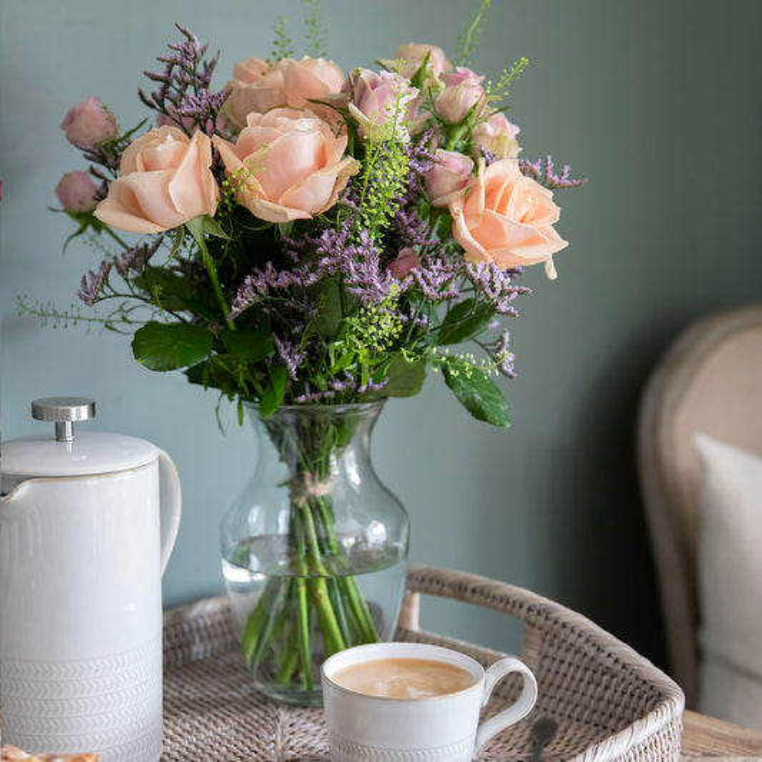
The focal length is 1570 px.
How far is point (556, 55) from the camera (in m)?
1.462
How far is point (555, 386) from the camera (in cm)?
154.1
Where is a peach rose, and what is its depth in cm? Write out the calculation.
Position in the image: (288, 165)
Edges: (220, 155), (355, 173)
Apparent span = sqrt((355 - 220)^2 + (173 - 155)^2) = 136 px
Real span: about 8.0 cm
Depth = focal length * real span / apparent span = 1570 * 8.0 / 136 = 92.4 cm
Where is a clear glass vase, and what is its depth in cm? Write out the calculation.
Position in the image: (313, 548)
Edges: (296, 702), (328, 405)
Apparent span = sqrt((328 - 296)^2 + (702 - 405)^2) = 299 px
Real span: about 20.4 cm
Depth = focal length * real span / apparent span = 1570 * 20.4 / 299 = 107.1 cm
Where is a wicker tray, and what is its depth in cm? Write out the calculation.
Position in the image: (552, 648)
Edges: (166, 686), (676, 686)
Apparent span = 676 - 166 = 510 px
Real span: about 35.2 cm
Depth = focal length * real span / apparent span = 1570 * 35.2 / 510 = 108.4 cm
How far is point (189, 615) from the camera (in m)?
1.189
